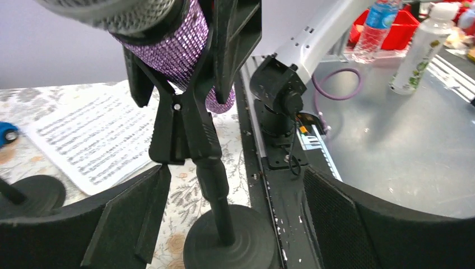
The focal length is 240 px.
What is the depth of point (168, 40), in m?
0.115
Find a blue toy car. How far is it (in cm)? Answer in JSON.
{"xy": [9, 130], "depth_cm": 48.8}
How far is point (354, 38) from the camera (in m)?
0.710
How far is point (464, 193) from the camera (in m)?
0.395
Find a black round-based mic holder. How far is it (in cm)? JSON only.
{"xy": [250, 254], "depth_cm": 26.6}
